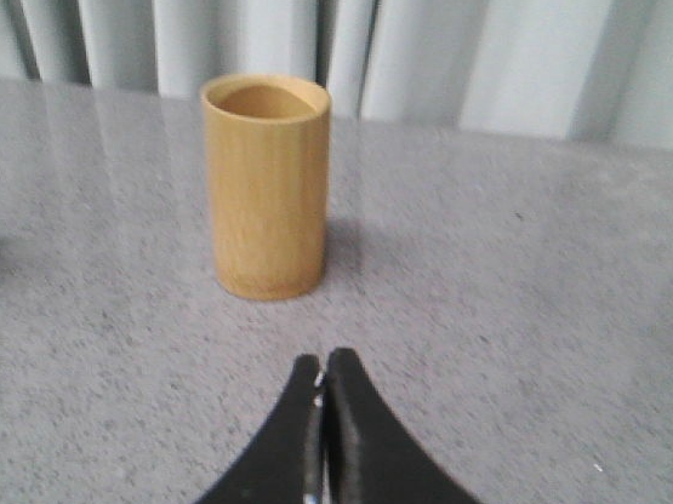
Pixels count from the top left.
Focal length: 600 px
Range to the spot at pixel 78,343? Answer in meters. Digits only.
0.356
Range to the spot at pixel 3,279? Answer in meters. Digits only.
0.401
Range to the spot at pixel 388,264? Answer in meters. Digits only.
0.451
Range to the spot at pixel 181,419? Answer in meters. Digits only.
0.316
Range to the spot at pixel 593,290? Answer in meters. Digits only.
0.442
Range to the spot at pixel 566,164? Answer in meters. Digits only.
0.624
